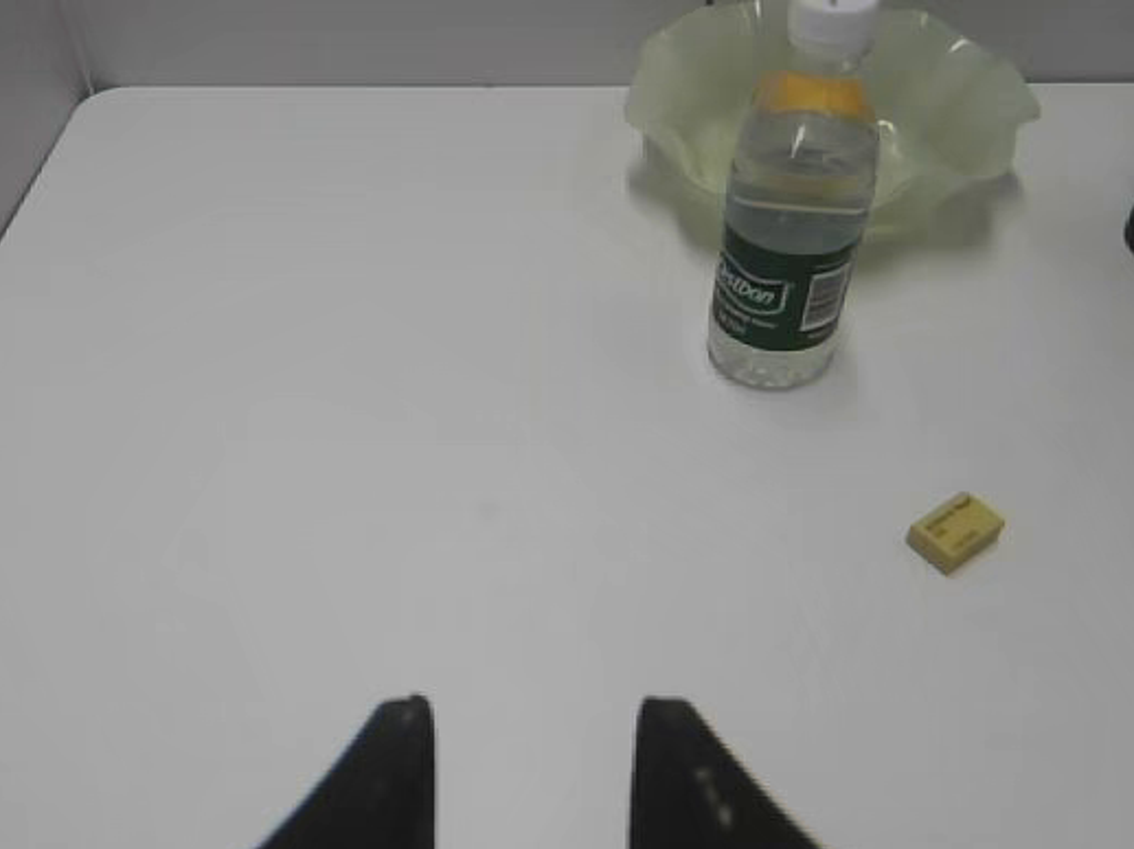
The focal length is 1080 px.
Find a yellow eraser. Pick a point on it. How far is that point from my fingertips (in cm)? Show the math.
Where the fingertips would meet: pixel (526, 773), depth ≈ 12.0 cm
Yellow eraser: pixel (961, 527), depth ≈ 43.1 cm
Forward = object depth − fingertip depth = 43.1 − 12.0 = 31.1 cm
Right of the fingertips ≈ 17.9 cm
Down from the fingertips ≈ -1.7 cm
Distance = √(forward² + right² + down²) = √(31.1² + 17.9² + (-1.7)²) = 35.9 cm
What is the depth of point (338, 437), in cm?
48.5
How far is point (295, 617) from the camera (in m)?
0.420
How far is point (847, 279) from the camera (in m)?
0.467
